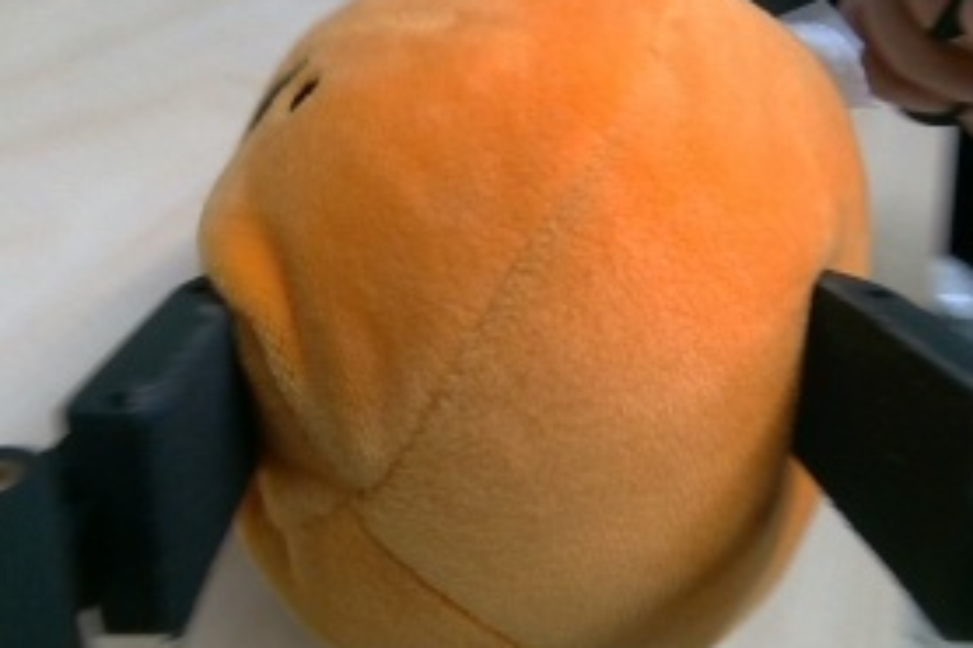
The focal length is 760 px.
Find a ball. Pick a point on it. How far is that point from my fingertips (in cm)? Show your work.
Where the fingertips would meet: pixel (523, 310), depth: about 11.4 cm
Ball: pixel (540, 295), depth: about 7.4 cm
Forward = object depth - fingertip depth = 7.4 - 11.4 = -4.0 cm
Right of the fingertips: about -0.2 cm
Down from the fingertips: about -0.4 cm
Distance = sqrt(forward^2 + right^2 + down^2) = sqrt((-4.0)^2 + (-0.2)^2 + (-0.4)^2) = 4.0 cm
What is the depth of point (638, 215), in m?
0.076
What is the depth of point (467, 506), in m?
0.076
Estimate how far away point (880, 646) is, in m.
0.192
